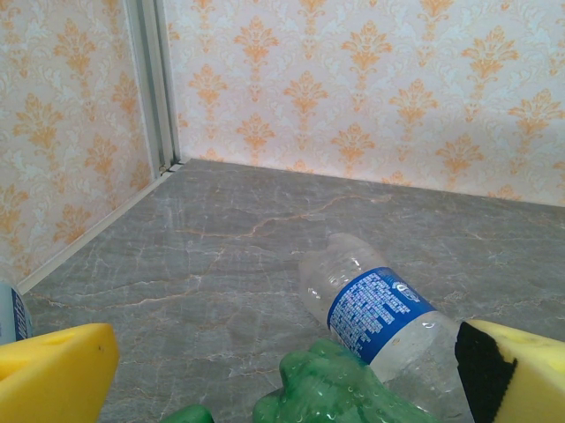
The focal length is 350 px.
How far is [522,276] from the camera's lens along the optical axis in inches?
12.07

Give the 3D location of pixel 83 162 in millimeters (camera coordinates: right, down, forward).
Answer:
(-231, -59, 408)

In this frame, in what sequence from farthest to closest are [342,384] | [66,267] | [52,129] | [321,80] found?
[321,80] → [52,129] → [66,267] → [342,384]

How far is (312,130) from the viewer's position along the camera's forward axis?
0.496 meters

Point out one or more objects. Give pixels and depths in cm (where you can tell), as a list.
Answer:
- crumpled green bottle (340, 392): 15.3 cm
- clear blue-labelled bottle (375, 313)

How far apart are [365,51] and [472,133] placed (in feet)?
0.571

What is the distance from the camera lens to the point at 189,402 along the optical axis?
202mm

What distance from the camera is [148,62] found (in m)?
0.474

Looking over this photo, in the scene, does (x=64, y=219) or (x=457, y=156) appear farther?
(x=457, y=156)

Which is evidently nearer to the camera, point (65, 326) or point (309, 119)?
point (65, 326)

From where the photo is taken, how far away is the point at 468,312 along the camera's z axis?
0.880ft

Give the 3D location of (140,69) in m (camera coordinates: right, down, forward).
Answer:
(-0.189, -0.197, 0.474)

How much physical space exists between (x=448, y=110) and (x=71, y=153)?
45.7 centimetres

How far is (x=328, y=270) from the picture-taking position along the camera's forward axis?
232mm

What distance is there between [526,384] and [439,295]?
23.4 centimetres

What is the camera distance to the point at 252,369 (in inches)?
8.70

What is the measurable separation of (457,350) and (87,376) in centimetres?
9.4

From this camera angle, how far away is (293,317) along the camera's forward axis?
0.259 metres
